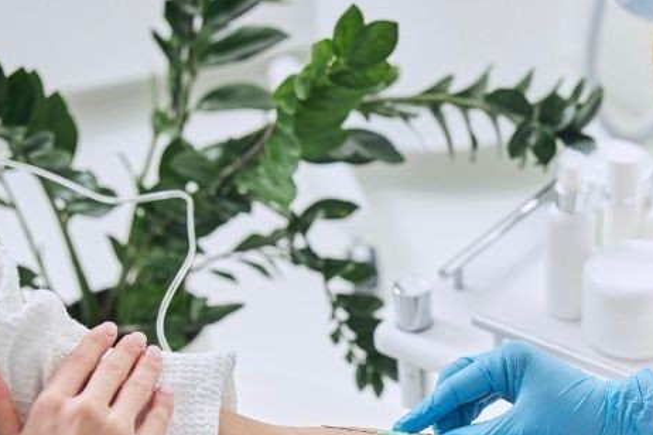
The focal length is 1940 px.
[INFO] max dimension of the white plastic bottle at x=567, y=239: 13 centimeters
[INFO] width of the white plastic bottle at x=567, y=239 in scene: 4 centimeters
